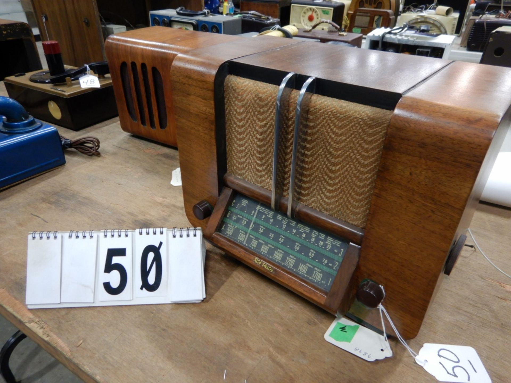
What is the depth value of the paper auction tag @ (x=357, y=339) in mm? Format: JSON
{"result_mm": 618}
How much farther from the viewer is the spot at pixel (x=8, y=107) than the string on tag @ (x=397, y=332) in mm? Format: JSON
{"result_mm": 308}
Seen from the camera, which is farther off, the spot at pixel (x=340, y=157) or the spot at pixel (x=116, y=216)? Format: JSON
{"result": "spot at pixel (x=116, y=216)"}
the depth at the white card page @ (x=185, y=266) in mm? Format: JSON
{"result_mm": 680}
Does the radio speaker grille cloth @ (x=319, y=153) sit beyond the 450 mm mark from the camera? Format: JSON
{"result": true}
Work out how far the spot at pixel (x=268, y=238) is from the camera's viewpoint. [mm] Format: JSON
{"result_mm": 665}
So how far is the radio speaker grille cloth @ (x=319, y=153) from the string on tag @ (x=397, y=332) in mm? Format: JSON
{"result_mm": 240}
